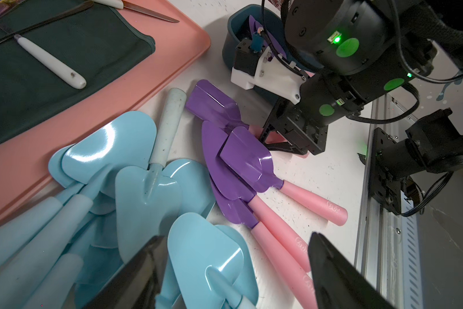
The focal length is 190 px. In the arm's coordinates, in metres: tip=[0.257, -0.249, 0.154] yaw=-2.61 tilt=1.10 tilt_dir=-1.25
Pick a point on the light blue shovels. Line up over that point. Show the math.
Light blue shovels: pixel (132, 148)
Where the gripper would land: (190, 256)
Gap right in the image ≈ -0.076 m
Gap up in the image ≈ 0.096 m
Image right, in the arm's axes = (cos(yaw), sin(yaw)) = (cos(-2.61), sin(-2.61)) = (-0.862, -0.507)
Image up, in the arm's axes = (-sin(yaw), cos(yaw)) = (0.507, -0.862)
Move = gap right × image right + gap up × image up = -0.076 × (-0.862, -0.507) + 0.096 × (0.507, -0.862) = (0.114, -0.044) m
Goal = tip + move = (0.257, -0.249) + (0.114, -0.044) = (0.371, -0.293) m
Distance to move = √(0.114² + (-0.044)²) = 0.122 m
Already lined up (within 0.02 m)? 0.122 ≥ 0.02, so no
